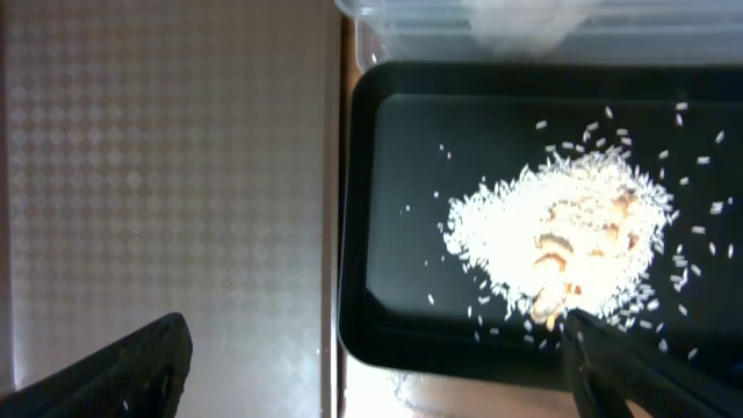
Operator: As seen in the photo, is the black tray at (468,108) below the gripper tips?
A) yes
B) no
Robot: B)
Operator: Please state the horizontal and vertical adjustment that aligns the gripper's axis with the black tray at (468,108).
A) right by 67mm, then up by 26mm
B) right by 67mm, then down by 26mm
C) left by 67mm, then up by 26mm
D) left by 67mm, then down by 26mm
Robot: A)
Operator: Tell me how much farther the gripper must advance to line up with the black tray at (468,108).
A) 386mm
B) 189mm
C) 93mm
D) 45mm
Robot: B)
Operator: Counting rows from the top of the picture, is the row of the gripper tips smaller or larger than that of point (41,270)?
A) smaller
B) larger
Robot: B)
